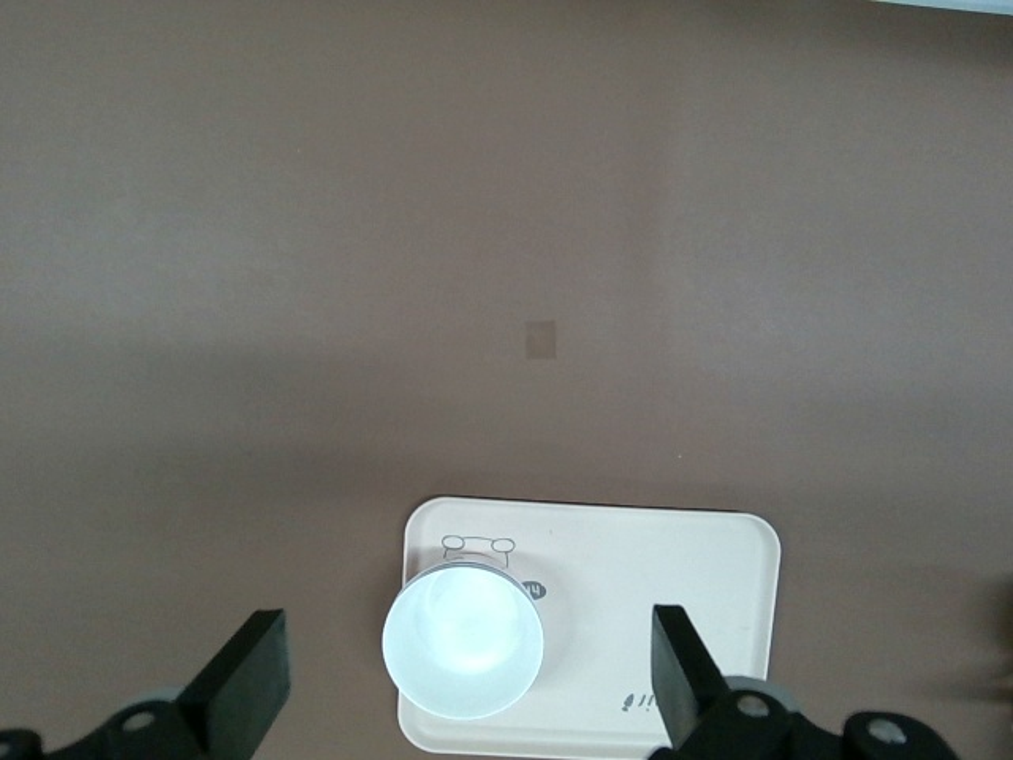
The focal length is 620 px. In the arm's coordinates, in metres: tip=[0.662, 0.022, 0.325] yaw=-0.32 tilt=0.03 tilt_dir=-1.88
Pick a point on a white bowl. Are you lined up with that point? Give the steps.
White bowl: pixel (462, 629)
Going straight down, the gripper lands at: (499, 417)
Error right in the image ≈ -0.032 m
Error up in the image ≈ -0.170 m
Image right, in the arm's axes = (cos(yaw), sin(yaw)) = (cos(-0.32), sin(-0.32)) = (0.949, -0.315)
Image up, in the arm's axes = (-sin(yaw), cos(yaw)) = (0.315, 0.949)
Move = error right × image right + error up × image up = -0.032 × (0.949, -0.315) + (-0.170) × (0.315, 0.949) = (-0.084, -0.151) m
New position = tip + move = (0.662, 0.022) + (-0.084, -0.151) = (0.578, -0.129) m
Length of the move = √((-0.084)² + (-0.151)²) = 0.173 m
Lined up (within 0.02 m)? 0.173 ≥ 0.02, so no
